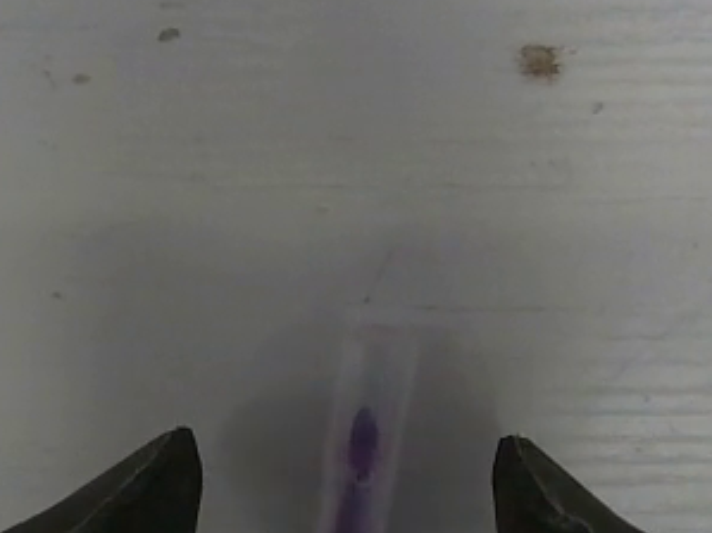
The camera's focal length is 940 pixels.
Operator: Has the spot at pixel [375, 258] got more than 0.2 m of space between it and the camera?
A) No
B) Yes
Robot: A
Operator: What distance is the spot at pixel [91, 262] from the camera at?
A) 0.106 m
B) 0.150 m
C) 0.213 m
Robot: B
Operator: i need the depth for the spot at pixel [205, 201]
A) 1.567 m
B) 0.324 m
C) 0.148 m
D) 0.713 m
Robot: C
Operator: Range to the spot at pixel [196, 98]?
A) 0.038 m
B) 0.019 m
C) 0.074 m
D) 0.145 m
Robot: D
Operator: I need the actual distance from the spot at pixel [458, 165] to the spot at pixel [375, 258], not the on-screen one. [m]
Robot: 0.019 m
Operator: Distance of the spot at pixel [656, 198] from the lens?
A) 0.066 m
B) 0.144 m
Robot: B
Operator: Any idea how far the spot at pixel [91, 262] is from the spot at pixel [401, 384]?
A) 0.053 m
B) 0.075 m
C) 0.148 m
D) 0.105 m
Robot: A
